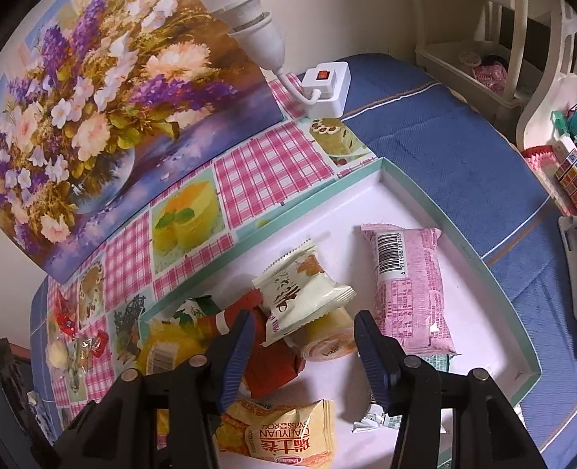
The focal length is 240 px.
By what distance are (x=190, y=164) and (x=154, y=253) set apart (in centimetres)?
13.1

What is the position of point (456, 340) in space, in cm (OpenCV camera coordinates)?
(12.5, 7.8, 13.6)

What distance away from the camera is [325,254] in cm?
20.2

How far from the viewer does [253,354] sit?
0.15 meters

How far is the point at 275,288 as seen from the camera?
17.5 centimetres

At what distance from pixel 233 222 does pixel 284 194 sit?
0.199ft

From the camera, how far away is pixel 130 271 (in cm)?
28.1

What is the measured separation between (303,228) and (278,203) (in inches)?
1.62

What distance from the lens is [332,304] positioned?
141mm

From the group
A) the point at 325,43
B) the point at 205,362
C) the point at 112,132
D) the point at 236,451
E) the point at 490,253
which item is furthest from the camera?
the point at 325,43

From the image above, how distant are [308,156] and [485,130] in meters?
0.23

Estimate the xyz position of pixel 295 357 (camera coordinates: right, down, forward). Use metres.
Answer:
(0.004, 0.084, 0.151)

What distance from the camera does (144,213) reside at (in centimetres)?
32.2

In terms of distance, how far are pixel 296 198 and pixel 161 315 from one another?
0.18m

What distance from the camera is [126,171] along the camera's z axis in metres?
0.28

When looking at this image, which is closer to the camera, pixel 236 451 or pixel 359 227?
pixel 236 451

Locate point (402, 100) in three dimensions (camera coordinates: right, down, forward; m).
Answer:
(0.146, -0.180, 0.259)

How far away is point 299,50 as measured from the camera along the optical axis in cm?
31.9

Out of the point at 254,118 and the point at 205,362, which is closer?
the point at 205,362

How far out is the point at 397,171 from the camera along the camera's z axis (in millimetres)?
185

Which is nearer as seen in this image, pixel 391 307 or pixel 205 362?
pixel 205 362

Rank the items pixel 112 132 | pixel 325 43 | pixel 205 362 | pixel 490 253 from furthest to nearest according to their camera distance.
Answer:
pixel 325 43
pixel 112 132
pixel 490 253
pixel 205 362

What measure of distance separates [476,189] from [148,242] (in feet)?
1.28
